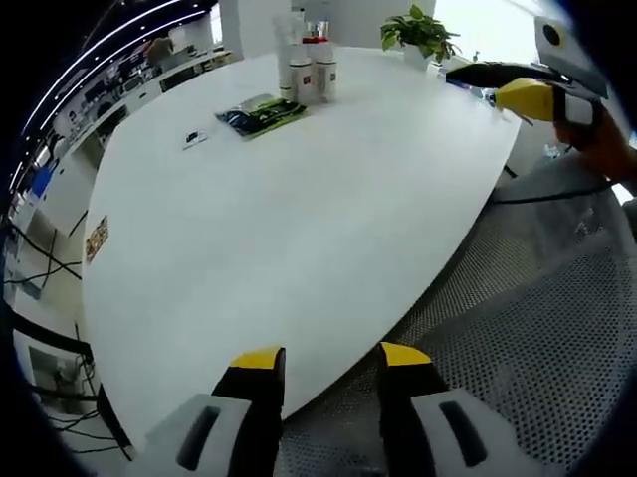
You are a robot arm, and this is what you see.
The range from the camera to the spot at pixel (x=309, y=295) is 15.4 cm.
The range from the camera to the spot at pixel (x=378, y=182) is 21.2 cm.
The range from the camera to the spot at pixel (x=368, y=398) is 12.0 cm.
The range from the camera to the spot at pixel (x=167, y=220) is 18.3 cm.
